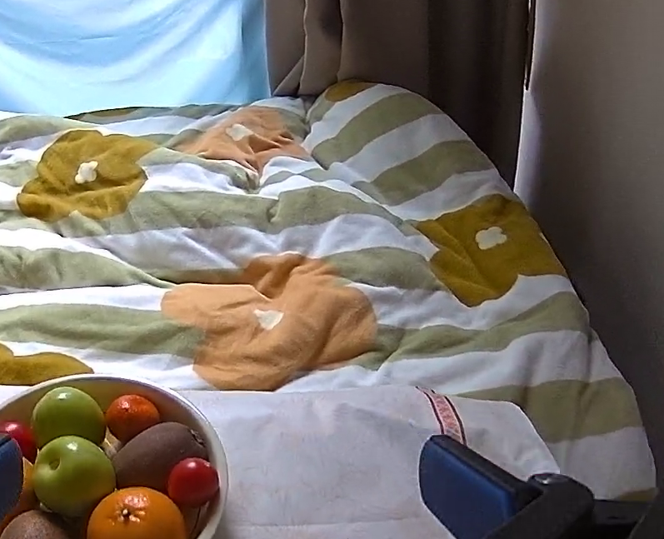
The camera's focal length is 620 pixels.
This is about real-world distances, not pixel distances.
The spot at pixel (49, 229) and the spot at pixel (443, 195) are 67.0 centimetres apart.
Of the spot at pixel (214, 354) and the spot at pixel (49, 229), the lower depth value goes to the spot at pixel (214, 354).
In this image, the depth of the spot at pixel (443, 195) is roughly 106.3 centimetres.
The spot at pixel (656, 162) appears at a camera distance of 92.9 centimetres.
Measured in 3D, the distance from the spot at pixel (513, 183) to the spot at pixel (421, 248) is 70.5 centimetres.
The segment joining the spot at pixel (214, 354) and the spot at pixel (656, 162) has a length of 76.8 centimetres.
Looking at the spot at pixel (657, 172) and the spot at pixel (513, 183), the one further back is the spot at pixel (513, 183).
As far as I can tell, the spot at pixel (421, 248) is 92.9 centimetres from the camera.
